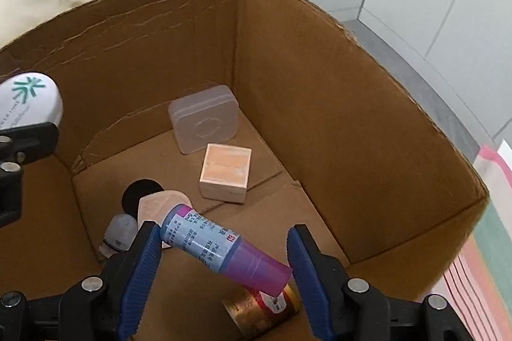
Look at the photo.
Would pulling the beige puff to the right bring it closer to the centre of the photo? yes
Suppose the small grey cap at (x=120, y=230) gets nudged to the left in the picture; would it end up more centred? no
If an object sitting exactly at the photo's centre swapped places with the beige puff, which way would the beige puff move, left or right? right
